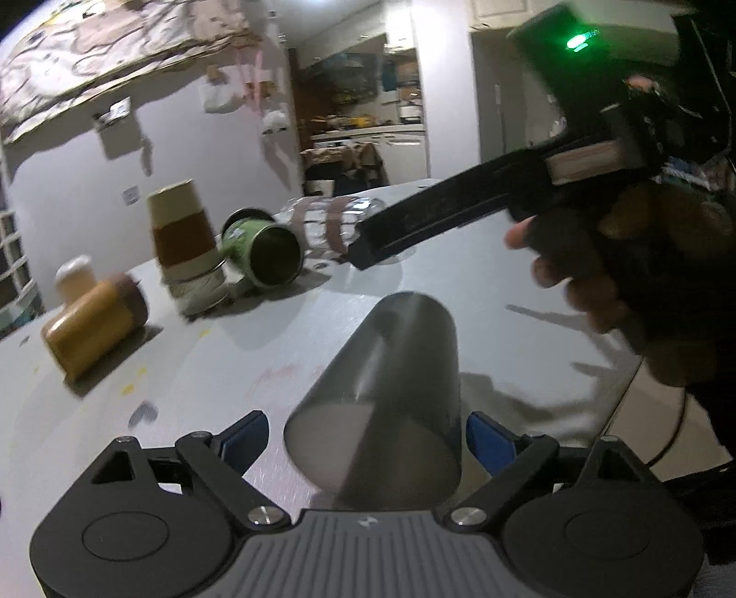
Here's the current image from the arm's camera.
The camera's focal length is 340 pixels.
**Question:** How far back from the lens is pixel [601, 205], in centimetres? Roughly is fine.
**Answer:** 12

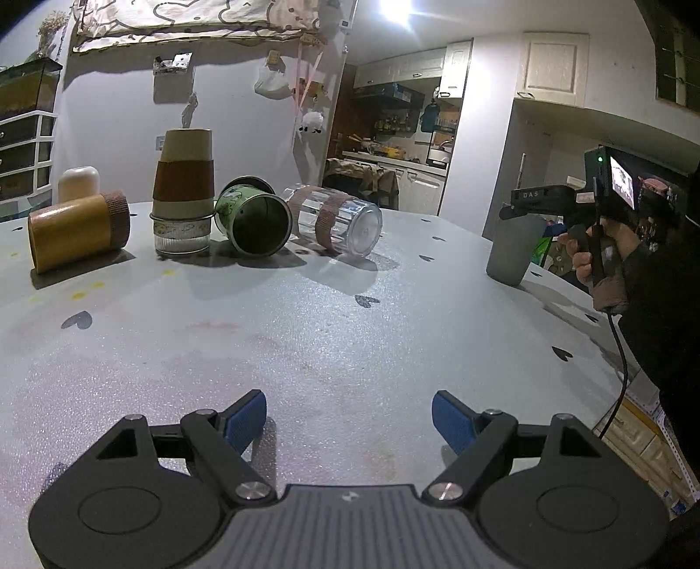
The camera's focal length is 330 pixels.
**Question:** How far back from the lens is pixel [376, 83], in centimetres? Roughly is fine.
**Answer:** 262

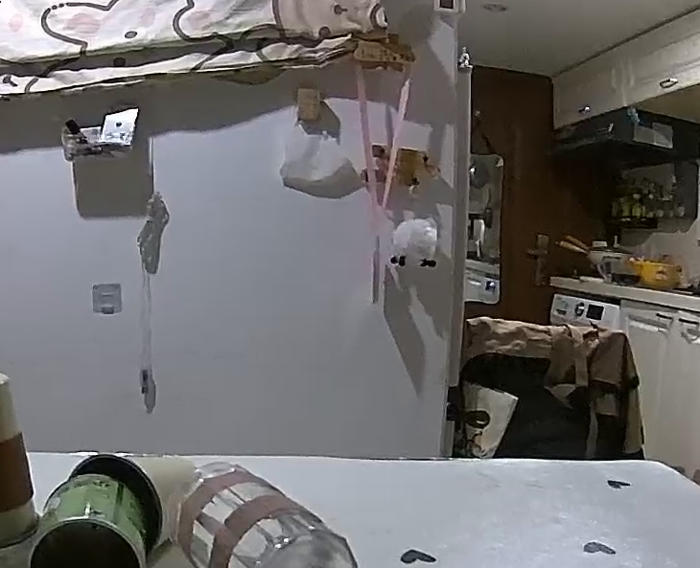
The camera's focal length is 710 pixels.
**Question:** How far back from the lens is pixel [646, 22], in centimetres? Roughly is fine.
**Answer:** 255

